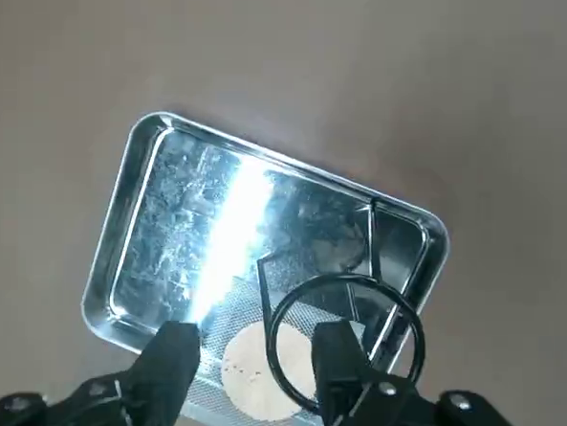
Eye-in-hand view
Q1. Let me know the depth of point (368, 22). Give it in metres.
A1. I'd estimate 0.280 m.

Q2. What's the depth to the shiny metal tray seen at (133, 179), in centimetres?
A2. 30.8 cm.

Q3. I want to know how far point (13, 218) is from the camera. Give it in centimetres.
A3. Close to 33.5 cm.

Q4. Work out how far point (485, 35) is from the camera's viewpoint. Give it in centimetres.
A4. It's about 27.3 cm away.

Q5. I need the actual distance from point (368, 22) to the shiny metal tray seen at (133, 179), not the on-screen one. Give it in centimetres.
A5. Straight line: 22.4 cm.

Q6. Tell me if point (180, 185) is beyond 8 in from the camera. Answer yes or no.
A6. yes

